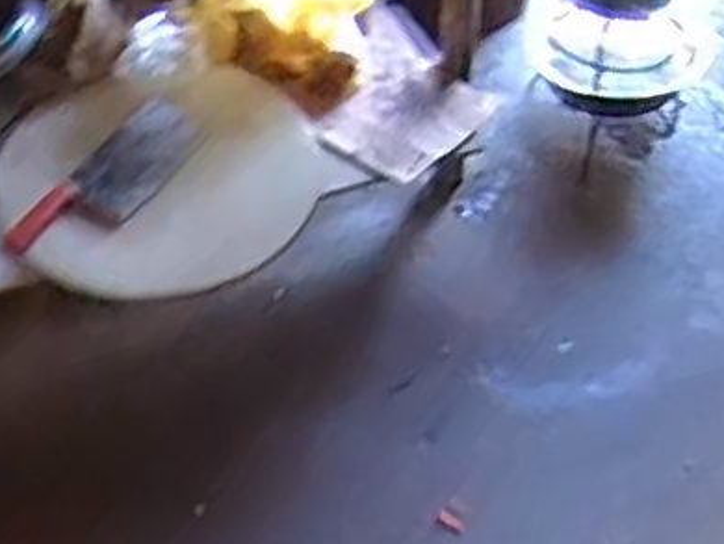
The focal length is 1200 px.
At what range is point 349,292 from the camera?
1982 millimetres

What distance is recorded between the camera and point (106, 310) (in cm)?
166.9

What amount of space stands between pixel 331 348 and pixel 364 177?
0.36 meters

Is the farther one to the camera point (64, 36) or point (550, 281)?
point (550, 281)

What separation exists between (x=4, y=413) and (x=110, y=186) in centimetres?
32.9

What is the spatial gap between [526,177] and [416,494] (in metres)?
0.69

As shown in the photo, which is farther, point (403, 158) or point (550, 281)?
point (550, 281)

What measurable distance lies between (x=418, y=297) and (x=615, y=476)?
1.672 feet

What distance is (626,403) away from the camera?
1739 mm

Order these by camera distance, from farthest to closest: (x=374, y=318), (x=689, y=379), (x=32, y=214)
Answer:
(x=374, y=318) → (x=689, y=379) → (x=32, y=214)

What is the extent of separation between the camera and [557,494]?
164.3 centimetres

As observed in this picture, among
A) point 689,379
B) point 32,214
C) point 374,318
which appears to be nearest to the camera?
point 32,214

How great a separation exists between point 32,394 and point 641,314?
2.909 ft

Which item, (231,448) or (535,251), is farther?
(535,251)

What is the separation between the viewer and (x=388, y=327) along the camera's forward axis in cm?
200.6

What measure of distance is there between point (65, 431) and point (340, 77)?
671 mm

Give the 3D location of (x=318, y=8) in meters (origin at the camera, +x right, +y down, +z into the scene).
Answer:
(-0.067, -0.406, 1.839)

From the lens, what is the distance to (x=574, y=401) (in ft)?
5.70

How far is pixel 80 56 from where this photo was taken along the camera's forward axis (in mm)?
1746

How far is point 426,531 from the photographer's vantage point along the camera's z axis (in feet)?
5.15

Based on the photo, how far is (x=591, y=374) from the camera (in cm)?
175.9

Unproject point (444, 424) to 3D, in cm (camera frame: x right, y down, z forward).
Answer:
(11.7, 21.5, 170.3)

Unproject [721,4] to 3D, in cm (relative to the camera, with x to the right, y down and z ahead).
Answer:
(74.8, -55.7, 245.2)
